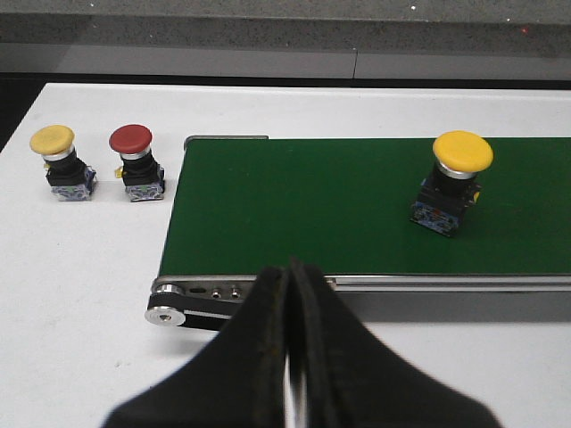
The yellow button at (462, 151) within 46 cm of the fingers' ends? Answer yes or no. yes
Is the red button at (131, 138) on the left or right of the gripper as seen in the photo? left
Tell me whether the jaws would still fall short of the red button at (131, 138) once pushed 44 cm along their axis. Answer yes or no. no
